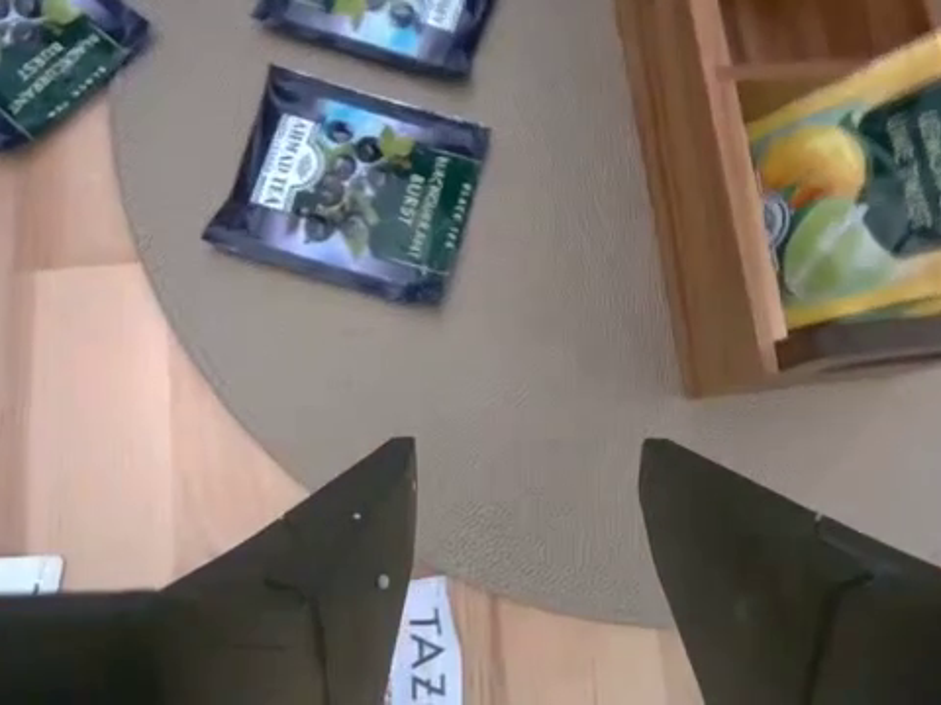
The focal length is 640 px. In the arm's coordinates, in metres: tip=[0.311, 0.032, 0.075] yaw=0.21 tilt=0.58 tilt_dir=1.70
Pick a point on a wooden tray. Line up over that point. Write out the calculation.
Wooden tray: pixel (724, 55)
Going straight down, the gripper lands at: (499, 477)
Offset right in the picture ≈ 0.058 m
Offset up in the picture ≈ 0.112 m
Picture right, in the arm's axes = (cos(yaw), sin(yaw)) = (cos(0.21), sin(0.21)) = (0.978, 0.208)
Picture up, in the arm's axes = (-sin(yaw), cos(yaw)) = (-0.208, 0.978)
Move = offset right · picture right + offset up · picture up = 0.058 · (0.978, 0.208) + 0.112 · (-0.208, 0.978) = (0.033, 0.122) m
New position = tip + move = (0.311, 0.032) + (0.033, 0.122) = (0.344, 0.154) m
Distance to move = √(0.033² + 0.122²) = 0.126 m
Lined up before moving (within 0.02 m)? 0.126 ≥ 0.02, so no
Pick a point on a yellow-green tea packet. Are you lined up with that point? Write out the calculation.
Yellow-green tea packet: pixel (871, 149)
Going straight down, the gripper lands at: (499, 477)
Offset right in the picture ≈ 0.097 m
Offset up in the picture ≈ 0.086 m
Picture right, in the arm's axes = (cos(yaw), sin(yaw)) = (cos(0.21), sin(0.21)) = (0.978, 0.208)
Picture up, in the arm's axes = (-sin(yaw), cos(yaw)) = (-0.208, 0.978)
Move = offset right · picture right + offset up · picture up = 0.097 · (0.978, 0.208) + 0.086 · (-0.208, 0.978) = (0.077, 0.104) m
New position = tip + move = (0.311, 0.032) + (0.077, 0.104) = (0.388, 0.136) m
Distance to move = √(0.077² + 0.104²) = 0.129 m
Lined up (within 0.02 m)? 0.129 ≥ 0.02, so no
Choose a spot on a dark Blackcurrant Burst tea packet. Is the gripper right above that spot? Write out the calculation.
Dark Blackcurrant Burst tea packet: pixel (346, 212)
Going straight down, the gripper lands at: (499, 477)
Offset right in the picture ≈ -0.049 m
Offset up in the picture ≈ 0.082 m
Picture right, in the arm's axes = (cos(yaw), sin(yaw)) = (cos(0.21), sin(0.21)) = (0.978, 0.208)
Picture up, in the arm's axes = (-sin(yaw), cos(yaw)) = (-0.208, 0.978)
Move = offset right · picture right + offset up · picture up = -0.049 · (0.978, 0.208) + 0.082 · (-0.208, 0.978) = (-0.065, 0.070) m
New position = tip + move = (0.311, 0.032) + (-0.065, 0.070) = (0.246, 0.102) m
Distance to move = √((-0.065)² + 0.070²) = 0.096 m
Lined up (within 0.02 m)? 0.096 ≥ 0.02, so no
